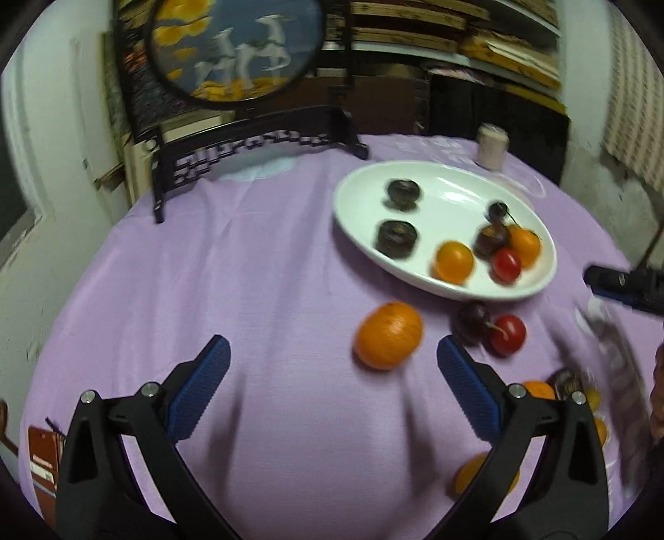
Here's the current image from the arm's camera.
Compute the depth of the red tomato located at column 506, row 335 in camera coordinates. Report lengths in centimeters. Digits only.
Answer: 14.4
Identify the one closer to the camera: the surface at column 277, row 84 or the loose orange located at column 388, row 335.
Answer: loose orange located at column 388, row 335
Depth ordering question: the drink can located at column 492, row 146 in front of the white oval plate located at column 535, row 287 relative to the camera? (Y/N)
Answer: N
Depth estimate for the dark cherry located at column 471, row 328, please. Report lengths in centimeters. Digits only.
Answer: 15.5
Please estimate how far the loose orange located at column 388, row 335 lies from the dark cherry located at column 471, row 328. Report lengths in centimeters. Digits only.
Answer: 6.8
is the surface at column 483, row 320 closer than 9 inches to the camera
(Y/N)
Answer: Y
